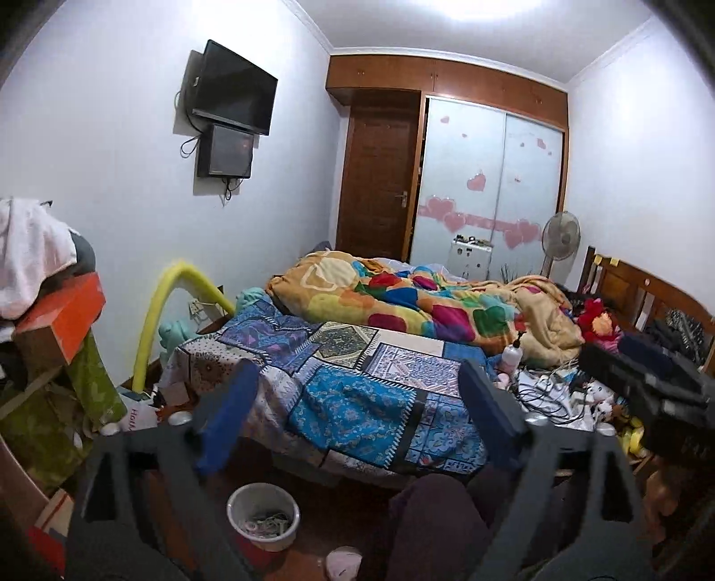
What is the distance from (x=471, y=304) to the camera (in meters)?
1.002

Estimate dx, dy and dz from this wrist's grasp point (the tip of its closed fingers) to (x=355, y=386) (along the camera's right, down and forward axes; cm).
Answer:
(-0.6, 19.7, 49.5)

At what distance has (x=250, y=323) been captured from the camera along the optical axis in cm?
78.5

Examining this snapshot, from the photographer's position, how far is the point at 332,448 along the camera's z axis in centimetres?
53.4

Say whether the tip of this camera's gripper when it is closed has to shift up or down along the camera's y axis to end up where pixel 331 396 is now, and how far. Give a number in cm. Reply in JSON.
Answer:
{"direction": "down", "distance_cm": 21.4}

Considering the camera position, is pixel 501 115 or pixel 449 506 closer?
pixel 449 506

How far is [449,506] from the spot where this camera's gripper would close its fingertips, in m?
0.377

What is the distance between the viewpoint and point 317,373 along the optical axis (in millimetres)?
658

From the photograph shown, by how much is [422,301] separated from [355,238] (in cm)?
243.1

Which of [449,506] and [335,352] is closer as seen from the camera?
[449,506]

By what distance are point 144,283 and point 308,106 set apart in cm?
206.1

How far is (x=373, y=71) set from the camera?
2128mm

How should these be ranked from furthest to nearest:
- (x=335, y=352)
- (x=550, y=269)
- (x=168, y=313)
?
(x=550, y=269), (x=168, y=313), (x=335, y=352)

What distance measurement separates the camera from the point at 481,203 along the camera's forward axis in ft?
7.640

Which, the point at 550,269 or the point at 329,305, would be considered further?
the point at 550,269

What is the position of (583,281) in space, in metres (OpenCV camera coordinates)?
(1.677, -0.052, 1.532)

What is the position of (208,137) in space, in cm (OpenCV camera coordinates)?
(-76.7, -77.0, 109.3)

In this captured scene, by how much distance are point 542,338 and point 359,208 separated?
106.09 inches

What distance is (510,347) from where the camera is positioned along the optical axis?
0.813 m

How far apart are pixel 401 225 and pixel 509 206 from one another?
1.283 metres

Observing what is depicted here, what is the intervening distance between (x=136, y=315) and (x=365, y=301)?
3.412ft

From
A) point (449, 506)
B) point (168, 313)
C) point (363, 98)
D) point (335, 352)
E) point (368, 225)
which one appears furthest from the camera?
point (368, 225)

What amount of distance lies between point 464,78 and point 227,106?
2.216m

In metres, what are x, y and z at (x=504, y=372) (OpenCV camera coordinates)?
(0.499, 0.288, 0.812)

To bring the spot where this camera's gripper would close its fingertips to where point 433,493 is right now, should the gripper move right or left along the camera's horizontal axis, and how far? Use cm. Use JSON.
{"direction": "right", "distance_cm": 12.4}

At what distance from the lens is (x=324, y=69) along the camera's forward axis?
6.982 ft

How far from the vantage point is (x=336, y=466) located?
53.7 centimetres
